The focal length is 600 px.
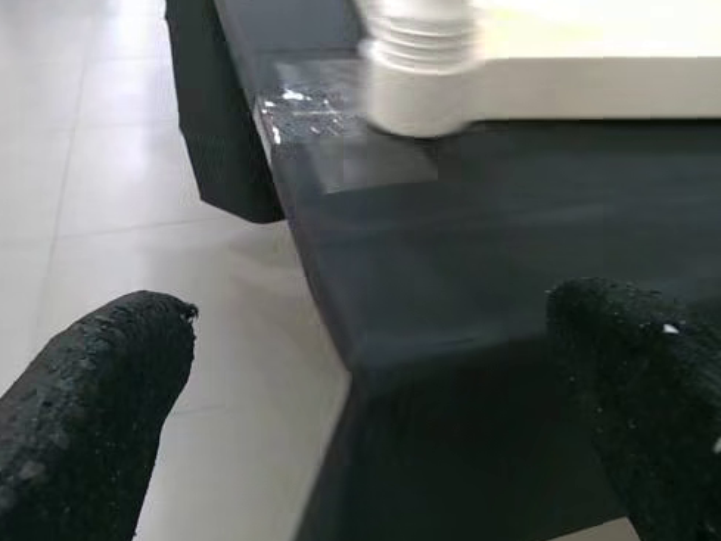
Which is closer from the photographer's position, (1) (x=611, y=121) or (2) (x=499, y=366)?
(2) (x=499, y=366)

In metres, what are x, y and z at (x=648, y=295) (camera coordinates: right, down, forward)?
(0.040, 0.004, 0.087)

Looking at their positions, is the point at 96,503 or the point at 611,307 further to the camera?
the point at 611,307

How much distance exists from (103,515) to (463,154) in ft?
0.72

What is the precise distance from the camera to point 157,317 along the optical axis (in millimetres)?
90

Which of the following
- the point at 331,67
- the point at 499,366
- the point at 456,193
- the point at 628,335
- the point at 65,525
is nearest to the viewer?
the point at 65,525

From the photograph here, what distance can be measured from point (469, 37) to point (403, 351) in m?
0.15

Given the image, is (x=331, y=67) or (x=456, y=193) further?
(x=331, y=67)

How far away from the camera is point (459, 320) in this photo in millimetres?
183

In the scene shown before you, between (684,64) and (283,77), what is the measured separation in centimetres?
19.4

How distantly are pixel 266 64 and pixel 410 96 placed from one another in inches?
4.40

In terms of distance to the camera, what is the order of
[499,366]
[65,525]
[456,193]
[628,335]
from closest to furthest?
[65,525]
[628,335]
[499,366]
[456,193]

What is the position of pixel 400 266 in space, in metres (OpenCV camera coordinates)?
(0.013, -0.001, 0.202)

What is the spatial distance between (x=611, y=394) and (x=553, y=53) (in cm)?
21.7

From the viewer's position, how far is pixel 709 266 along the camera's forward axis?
212mm

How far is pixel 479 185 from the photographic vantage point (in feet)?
0.79

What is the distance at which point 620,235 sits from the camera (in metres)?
0.22

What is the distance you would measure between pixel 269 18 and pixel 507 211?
24.5 centimetres

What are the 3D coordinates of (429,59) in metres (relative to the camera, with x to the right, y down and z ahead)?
(0.029, -0.088, 0.248)

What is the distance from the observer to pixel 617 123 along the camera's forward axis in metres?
0.29

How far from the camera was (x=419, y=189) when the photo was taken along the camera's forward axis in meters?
0.24

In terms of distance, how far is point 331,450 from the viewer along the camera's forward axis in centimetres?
19.2

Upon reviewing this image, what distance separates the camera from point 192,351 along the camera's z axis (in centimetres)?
10.5
